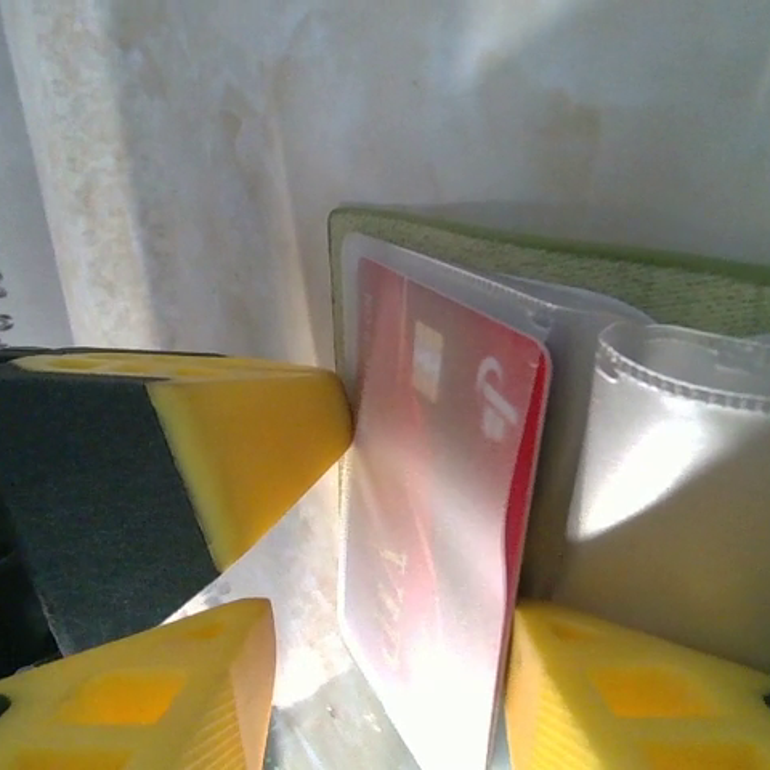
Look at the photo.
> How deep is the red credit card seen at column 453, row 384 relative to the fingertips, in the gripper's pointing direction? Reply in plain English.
The approach depth from the fingertips to the red credit card seen at column 453, row 384 is about 1.7 centimeters.
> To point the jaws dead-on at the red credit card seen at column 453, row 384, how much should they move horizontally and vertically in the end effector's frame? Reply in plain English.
In the gripper's frame, pointing the fingers straight at the red credit card seen at column 453, row 384 calls for a shift of 1.0 centimeters to the right and 3.2 centimeters up.
